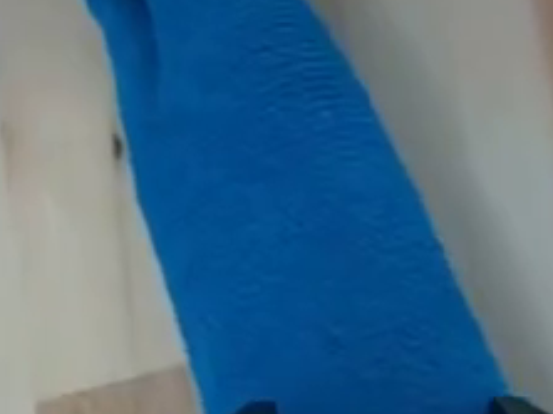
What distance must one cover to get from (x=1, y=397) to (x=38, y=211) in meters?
0.043

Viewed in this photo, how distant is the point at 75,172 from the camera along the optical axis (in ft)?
0.597

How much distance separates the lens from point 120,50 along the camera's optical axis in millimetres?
155

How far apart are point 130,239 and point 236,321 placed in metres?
0.052

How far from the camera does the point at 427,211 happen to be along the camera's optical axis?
0.457 feet

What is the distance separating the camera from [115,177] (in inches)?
6.93

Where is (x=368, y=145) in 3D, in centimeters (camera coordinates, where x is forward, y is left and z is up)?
(13.0, -1.5, 1.0)

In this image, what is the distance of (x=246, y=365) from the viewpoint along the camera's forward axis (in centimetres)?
12.5

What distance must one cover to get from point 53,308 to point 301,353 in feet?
0.256

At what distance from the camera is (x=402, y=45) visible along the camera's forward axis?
0.483 feet

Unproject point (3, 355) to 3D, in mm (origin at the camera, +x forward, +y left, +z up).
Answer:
(183, 62, -34)

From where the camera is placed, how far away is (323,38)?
13.9cm

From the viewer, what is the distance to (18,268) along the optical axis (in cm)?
18.5

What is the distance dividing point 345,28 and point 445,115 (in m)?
0.027

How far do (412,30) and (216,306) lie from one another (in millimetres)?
61

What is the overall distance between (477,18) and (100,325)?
3.82 inches

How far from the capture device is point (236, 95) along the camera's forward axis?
13.7cm

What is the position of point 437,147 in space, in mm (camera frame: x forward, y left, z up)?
(140, -28, 10)
